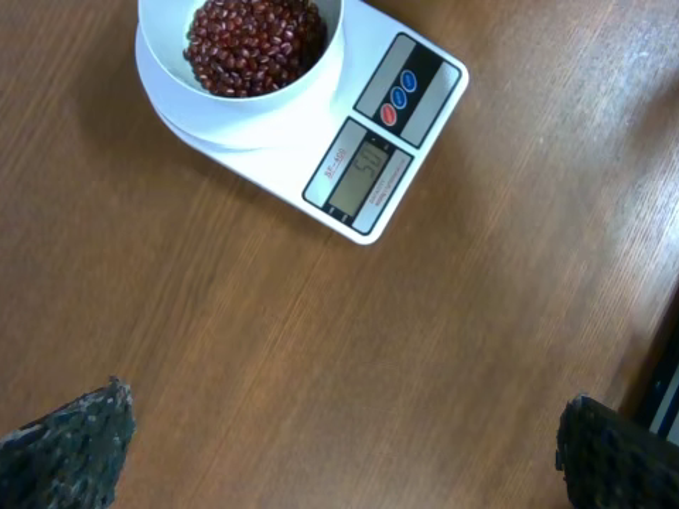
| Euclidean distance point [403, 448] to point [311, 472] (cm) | 6.8 |
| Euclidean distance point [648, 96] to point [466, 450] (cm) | 30.2 |
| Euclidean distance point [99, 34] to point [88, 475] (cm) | 37.6 |
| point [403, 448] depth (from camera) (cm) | 32.9 |
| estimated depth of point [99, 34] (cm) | 36.0 |
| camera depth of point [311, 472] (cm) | 32.9 |
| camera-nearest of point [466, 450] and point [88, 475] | point [88, 475] |
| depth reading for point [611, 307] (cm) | 33.2 |
